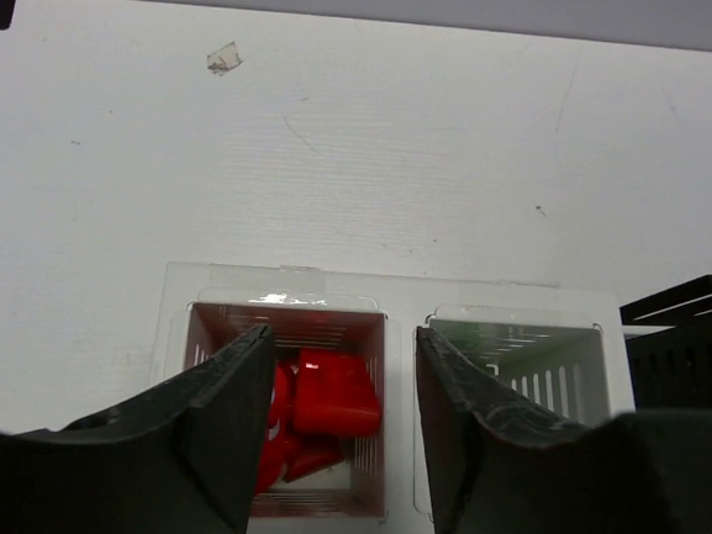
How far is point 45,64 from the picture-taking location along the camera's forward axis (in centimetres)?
35.1

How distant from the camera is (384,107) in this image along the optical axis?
1.243 ft

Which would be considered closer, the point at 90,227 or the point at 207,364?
the point at 207,364

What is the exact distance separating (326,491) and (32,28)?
38.3 centimetres

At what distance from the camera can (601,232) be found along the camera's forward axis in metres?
0.37

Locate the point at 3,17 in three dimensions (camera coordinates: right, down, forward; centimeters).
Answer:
(-25.7, -18.2, 35.9)

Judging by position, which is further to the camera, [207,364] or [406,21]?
[406,21]

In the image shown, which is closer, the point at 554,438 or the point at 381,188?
the point at 554,438

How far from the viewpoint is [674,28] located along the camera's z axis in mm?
424

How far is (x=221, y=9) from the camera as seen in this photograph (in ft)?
1.27

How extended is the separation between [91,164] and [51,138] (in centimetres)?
3.4

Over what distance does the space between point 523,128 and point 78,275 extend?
1.124 ft

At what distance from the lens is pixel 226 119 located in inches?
14.04

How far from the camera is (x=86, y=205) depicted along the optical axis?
0.32m

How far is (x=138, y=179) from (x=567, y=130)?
33.1 centimetres

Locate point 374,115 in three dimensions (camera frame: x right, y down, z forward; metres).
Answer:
(0.014, -0.116, 0.375)

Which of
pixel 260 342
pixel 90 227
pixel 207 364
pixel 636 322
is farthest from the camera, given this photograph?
pixel 90 227

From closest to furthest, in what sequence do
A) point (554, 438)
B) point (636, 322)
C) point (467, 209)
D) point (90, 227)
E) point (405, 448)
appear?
point (554, 438)
point (405, 448)
point (636, 322)
point (90, 227)
point (467, 209)

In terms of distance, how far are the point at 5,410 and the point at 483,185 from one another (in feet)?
1.13

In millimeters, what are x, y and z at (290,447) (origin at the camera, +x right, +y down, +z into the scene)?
(-29, 81, 216)

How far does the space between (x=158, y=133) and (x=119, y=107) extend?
0.04m

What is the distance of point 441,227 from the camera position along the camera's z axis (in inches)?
13.84

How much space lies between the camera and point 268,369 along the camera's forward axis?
0.14 meters
